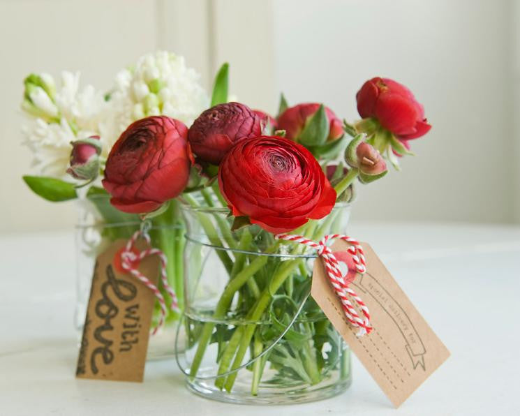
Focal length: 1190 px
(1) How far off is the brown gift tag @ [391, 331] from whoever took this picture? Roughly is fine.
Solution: Depth: 595 millimetres.
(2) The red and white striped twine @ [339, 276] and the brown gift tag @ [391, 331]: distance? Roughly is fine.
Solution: The distance is about 42 millimetres.
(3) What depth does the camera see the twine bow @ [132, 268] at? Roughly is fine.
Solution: 679 millimetres.
